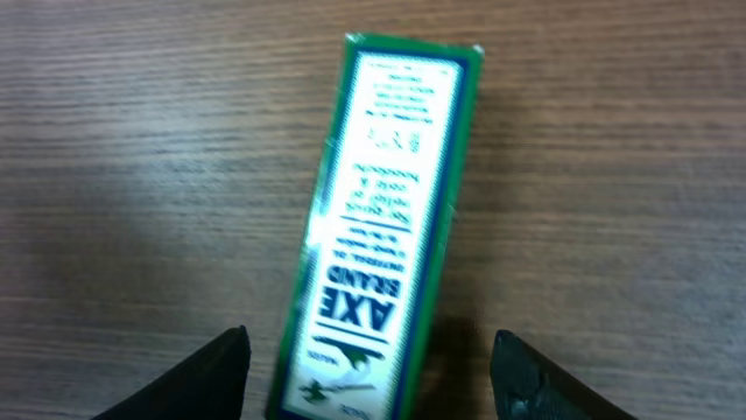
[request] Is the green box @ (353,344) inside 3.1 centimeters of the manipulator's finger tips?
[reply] Yes.
